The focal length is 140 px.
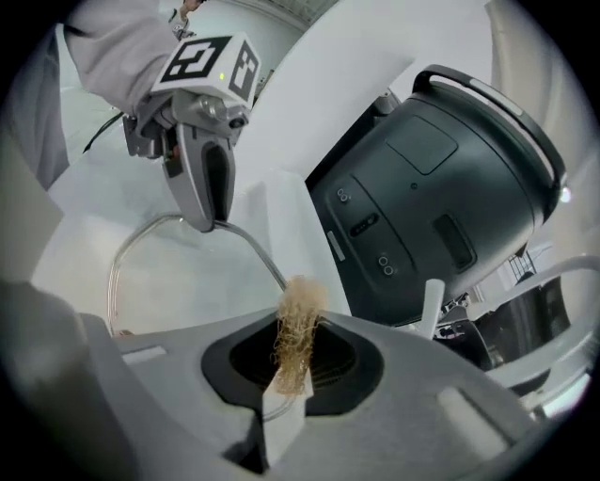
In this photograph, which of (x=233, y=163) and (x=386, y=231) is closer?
(x=233, y=163)

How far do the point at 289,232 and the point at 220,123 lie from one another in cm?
20.0

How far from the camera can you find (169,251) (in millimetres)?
177

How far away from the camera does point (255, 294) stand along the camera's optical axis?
225 mm

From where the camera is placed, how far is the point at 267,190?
298 mm

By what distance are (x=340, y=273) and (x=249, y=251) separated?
0.268 meters

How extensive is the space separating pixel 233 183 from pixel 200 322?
10.11 inches

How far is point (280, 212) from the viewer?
28.3 cm

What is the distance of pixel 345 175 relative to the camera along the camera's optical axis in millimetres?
411

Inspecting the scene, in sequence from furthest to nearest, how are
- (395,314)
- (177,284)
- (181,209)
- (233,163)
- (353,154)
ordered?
(353,154)
(395,314)
(177,284)
(233,163)
(181,209)

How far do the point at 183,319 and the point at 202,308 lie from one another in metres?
0.042

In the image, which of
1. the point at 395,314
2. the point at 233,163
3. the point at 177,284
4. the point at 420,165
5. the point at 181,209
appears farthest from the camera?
the point at 395,314

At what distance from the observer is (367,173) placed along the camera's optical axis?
0.353m

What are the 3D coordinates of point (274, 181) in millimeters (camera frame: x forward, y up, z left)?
(327, 145, 63)

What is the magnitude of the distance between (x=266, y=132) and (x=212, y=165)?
9.48 inches

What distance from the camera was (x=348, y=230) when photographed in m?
0.390

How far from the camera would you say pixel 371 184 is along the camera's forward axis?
34.3cm

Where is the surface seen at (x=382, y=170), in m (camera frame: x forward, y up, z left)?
(0.321, 0.182, -0.217)

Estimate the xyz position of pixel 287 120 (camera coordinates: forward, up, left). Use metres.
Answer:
(0.282, 0.294, 0.030)

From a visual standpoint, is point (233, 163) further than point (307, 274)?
No

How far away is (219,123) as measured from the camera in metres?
0.108

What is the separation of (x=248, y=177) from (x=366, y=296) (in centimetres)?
43.1

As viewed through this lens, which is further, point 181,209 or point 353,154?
point 353,154
